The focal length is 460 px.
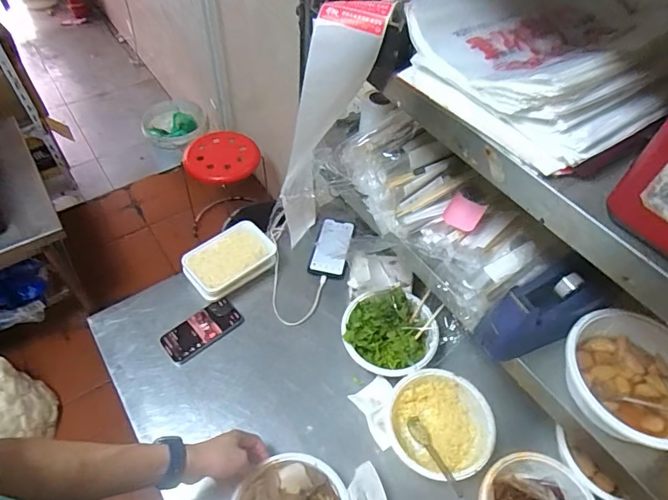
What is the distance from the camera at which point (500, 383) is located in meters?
0.84

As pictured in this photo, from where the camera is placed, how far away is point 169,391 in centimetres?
82.1

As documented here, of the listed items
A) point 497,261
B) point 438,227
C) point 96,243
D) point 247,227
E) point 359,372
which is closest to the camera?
point 497,261

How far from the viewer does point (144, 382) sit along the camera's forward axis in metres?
0.83

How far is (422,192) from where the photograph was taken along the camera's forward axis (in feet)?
2.46

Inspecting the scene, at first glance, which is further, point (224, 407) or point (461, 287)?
point (224, 407)

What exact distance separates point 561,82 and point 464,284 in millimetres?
286

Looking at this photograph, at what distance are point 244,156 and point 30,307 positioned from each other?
0.92m

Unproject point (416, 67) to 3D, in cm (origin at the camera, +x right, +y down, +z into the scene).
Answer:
(9.8, -21.9, 55.5)

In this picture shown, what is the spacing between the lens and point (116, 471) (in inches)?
20.68

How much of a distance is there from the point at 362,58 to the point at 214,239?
54.0cm

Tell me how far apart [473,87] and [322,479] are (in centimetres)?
58.1

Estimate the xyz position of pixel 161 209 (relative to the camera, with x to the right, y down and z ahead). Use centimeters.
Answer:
(-84.1, -19.7, 226.7)

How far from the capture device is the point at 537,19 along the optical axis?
59.1 cm

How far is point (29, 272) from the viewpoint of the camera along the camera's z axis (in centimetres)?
159.4

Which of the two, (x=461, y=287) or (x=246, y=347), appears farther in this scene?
(x=246, y=347)

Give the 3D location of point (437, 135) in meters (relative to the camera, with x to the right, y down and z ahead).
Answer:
(0.128, -0.142, 0.572)

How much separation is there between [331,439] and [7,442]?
1.526 ft

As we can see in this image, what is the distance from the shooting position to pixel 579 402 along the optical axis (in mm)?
578

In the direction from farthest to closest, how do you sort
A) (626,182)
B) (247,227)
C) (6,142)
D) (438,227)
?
(6,142), (247,227), (438,227), (626,182)

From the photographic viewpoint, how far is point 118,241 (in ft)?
7.28

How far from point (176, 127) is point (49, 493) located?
2429 millimetres

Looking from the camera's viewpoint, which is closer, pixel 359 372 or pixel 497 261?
pixel 497 261
